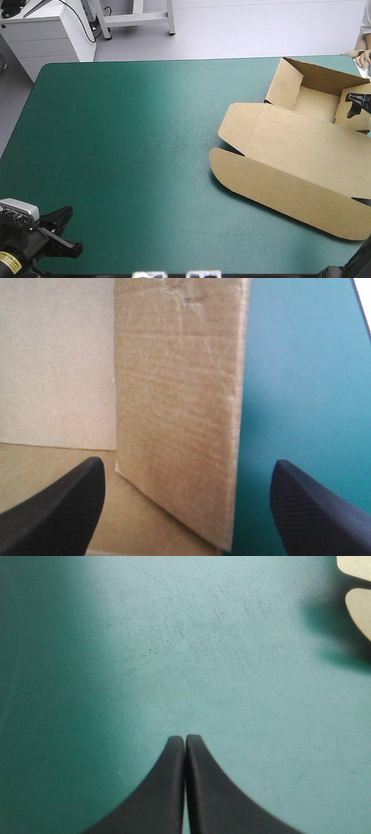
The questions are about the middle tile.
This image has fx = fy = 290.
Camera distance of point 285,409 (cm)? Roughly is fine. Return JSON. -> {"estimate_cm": 21}
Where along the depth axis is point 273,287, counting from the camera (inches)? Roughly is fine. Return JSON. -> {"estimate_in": 8}
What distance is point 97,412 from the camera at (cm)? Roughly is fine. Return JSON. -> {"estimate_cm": 24}
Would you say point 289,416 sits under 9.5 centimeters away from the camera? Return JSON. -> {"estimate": false}
